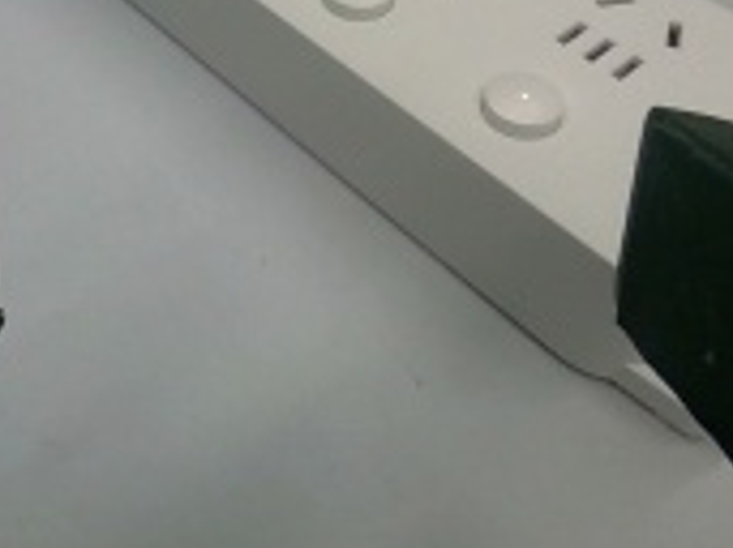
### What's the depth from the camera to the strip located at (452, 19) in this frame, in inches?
around 7.3 in

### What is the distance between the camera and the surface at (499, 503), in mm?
around 162 mm

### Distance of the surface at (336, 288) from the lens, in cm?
around 18.4 cm

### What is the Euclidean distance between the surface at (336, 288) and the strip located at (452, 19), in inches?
around 2.3 in

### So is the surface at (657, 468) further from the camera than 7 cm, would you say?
yes

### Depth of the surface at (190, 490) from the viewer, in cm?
around 15.9 cm

